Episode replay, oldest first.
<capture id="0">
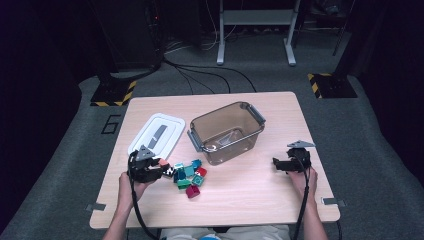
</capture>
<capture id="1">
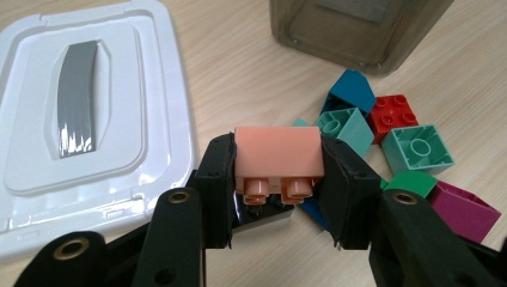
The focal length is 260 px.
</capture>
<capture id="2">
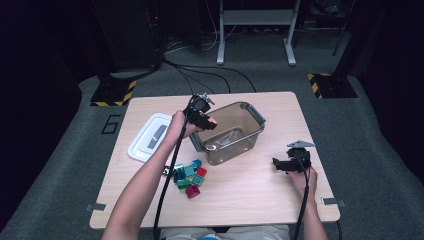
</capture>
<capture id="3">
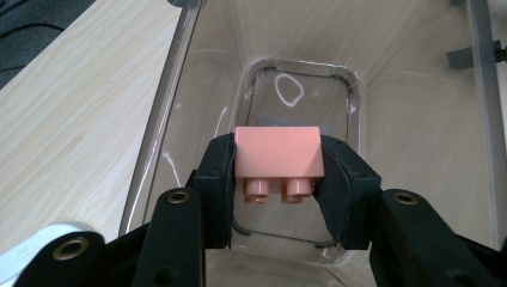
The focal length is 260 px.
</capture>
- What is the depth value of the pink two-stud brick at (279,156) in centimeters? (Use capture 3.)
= 9.6
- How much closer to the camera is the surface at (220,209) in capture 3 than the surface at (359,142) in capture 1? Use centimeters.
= 10.5
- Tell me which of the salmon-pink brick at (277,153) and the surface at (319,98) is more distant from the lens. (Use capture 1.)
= surface at (319,98)
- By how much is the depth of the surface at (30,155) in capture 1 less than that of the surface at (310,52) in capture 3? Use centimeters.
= 9.5
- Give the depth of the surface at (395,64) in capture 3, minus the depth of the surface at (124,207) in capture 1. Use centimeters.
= 11.0
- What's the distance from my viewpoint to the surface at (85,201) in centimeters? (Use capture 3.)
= 24.6
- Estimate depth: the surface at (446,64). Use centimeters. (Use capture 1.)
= 24.3
